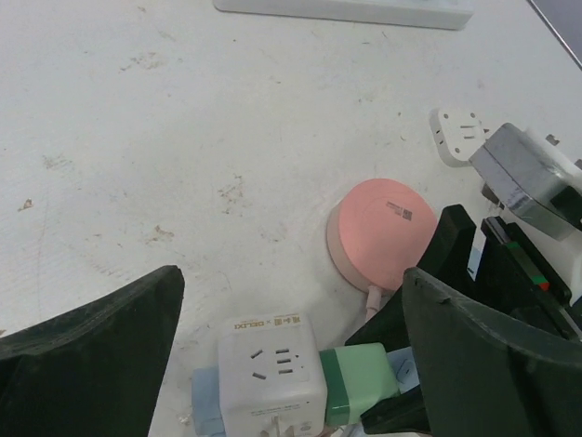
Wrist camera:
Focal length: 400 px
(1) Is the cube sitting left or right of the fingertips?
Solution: left
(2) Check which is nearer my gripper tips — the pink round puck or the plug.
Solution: plug
